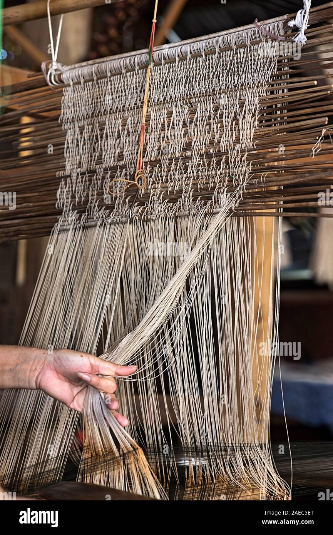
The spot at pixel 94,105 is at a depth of 1.34 meters.
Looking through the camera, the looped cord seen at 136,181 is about 1.23 meters away.
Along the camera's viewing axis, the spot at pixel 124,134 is 1.29 meters out.
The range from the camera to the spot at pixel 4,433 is 1.28 meters.
